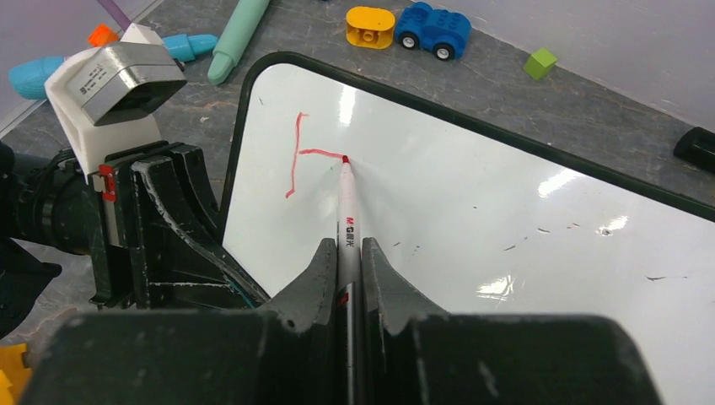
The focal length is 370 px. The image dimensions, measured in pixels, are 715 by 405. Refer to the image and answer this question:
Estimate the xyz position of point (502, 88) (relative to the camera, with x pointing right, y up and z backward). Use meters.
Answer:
(0.190, 0.150, -0.470)

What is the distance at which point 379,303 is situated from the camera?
82 millimetres

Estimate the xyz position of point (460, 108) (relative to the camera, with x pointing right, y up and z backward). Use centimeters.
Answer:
(13.2, 12.0, -45.7)

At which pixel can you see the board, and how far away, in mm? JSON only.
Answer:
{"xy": [506, 211], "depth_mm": 174}

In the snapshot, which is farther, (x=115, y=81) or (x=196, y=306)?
(x=196, y=306)

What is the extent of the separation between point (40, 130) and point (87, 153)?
348 millimetres

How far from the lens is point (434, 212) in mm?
184

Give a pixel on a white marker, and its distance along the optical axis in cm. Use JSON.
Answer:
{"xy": [346, 202], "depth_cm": 15.2}

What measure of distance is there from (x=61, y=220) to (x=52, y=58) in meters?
0.33

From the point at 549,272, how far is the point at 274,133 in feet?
0.51

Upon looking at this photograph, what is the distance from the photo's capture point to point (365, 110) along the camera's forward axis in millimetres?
176

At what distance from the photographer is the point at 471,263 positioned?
188mm

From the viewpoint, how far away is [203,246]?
21.6cm

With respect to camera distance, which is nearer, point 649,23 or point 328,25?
point 649,23

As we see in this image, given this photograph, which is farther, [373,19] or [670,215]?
[373,19]

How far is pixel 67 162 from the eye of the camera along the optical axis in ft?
0.73

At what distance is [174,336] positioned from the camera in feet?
0.11

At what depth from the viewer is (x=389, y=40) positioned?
1.603 feet

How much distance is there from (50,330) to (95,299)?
208 mm
